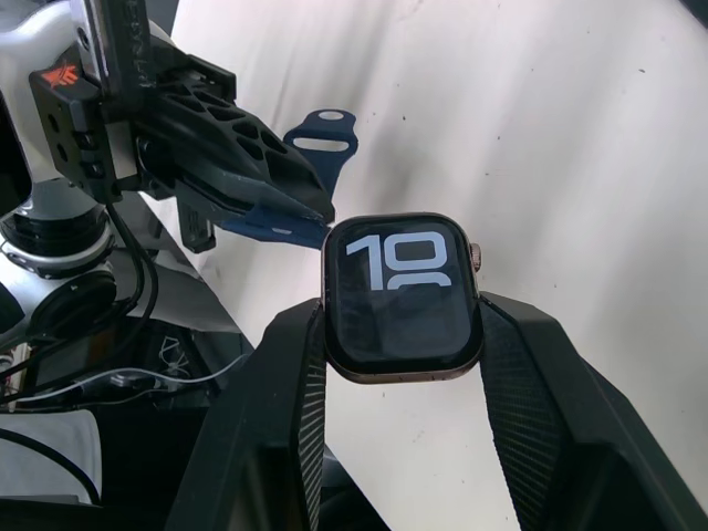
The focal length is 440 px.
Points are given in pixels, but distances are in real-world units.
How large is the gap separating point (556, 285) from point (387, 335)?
0.082m

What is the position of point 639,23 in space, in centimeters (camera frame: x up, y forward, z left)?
(7.7, 13.5, -9.0)

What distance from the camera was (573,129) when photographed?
0.484 ft

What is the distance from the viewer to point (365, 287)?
0.097 meters

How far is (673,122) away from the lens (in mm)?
125

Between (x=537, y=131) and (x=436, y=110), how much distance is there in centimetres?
5.3

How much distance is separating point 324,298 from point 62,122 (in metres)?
0.088

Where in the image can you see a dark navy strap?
(300, 226)

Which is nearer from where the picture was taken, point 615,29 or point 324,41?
point 615,29

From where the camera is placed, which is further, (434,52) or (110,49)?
(434,52)

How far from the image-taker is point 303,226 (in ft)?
0.392

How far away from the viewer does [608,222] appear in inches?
5.33

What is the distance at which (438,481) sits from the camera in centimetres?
17.1

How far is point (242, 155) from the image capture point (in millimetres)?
116

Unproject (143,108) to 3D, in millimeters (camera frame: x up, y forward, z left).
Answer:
(44, 119, 59)

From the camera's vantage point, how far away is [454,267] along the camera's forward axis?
9.8cm

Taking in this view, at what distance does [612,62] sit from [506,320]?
0.111 m

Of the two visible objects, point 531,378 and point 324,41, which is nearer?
point 531,378
